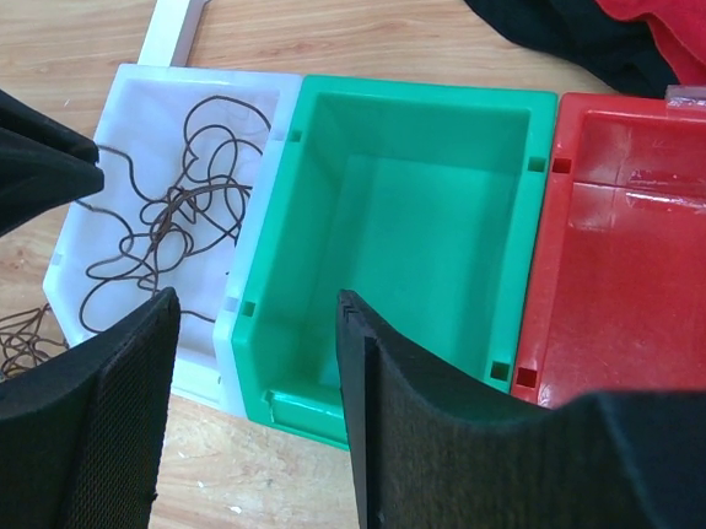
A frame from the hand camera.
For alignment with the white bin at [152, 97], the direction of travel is left.
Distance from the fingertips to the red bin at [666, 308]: 0.23 metres.
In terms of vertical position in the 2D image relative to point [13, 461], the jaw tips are further up.
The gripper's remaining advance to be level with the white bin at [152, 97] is 0.19 metres.
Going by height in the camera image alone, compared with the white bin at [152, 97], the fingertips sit lower.
